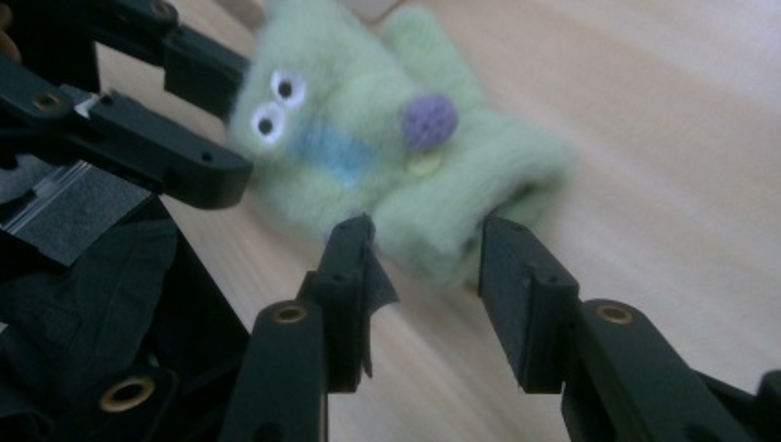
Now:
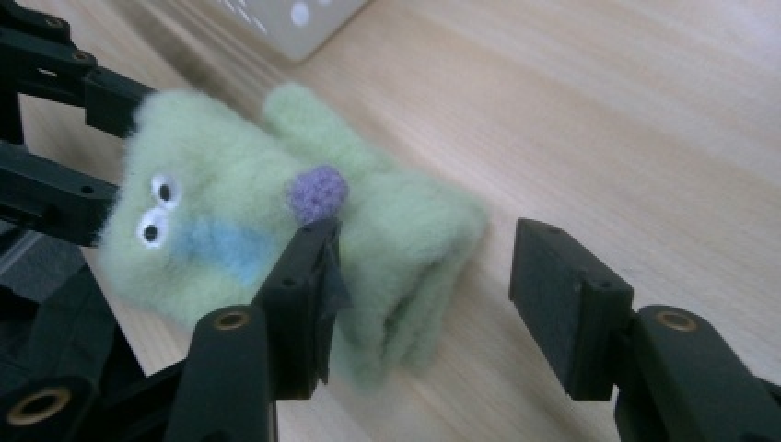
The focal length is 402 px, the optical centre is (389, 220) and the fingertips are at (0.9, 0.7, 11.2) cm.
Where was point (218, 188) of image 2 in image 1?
[339, 96]
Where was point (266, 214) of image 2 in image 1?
[378, 130]
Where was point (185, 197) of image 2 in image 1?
[309, 100]
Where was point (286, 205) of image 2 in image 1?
[398, 125]
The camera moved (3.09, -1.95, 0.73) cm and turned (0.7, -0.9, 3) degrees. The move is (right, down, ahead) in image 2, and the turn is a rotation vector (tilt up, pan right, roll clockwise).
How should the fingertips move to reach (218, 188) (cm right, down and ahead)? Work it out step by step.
Match in image 1: (339, 96)
Lens distortion: small
With the camera's turn undone = (339, 96) rotated by (-0.7, 0.9, -3) degrees = (339, 104)
Disparity in x = 339 - 218 = 121 px
Pixels from centre = 339 - 389 = -50 px
Depth = (focal length * move right - pixels from centre * move ahead) / disparity = (402 * 3.09 - (-50) * 0.73) / 121 = (1242.18 - (-36.5)) / 121 = 1278.68 / 121 = 10.6 cm
Right of the camera = (x - centre x) * depth / focal length = (218 - 389) * 10.6 / 402 = -4.5 cm
Down from the camera = (y - centre y) * depth / focal length = (188 - 220) * 10.6 / 402 = -0.8 cm
From the fingertips = (right, down, depth) - fingertips = (-4.5, -0.8, 10.6) - (0.9, 0.7, 11.2) = (-5.4, -1.5, -0.6) cm
Is that point where the fingertips would close? no
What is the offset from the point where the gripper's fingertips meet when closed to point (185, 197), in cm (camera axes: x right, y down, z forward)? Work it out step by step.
Match in image 1: (309, 100)
Lens distortion: small
With the camera's turn undone = (309, 100) rotated by (-0.7, 0.9, -3) degrees = (310, 110)
Disparity in x = 310 - 185 = 125 px
Pixels from centre = 310 - 389 = -79 px
Depth = (focal length * move right - pixels from centre * move ahead) / disparity = (402 * 3.09 - (-79) * 0.73) / 125 = (1242.18 - (-57.67)) / 125 = 1299.85 / 125 = 10.4 cm
Right of the camera = (x - centre x) * depth / focal length = (185 - 389) * 10.4 / 402 = -5.3 cm
Down from the camera = (y - centre y) * depth / focal length = (197 - 220) * 10.4 / 402 = -0.6 cm
From the fingertips = (right, down, depth) - fingertips = (-5.3, -0.6, 10.4) - (0.9, 0.7, 11.2) = (-6.2, -1.3, -0.8) cm
Is that point where the fingertips would close? no
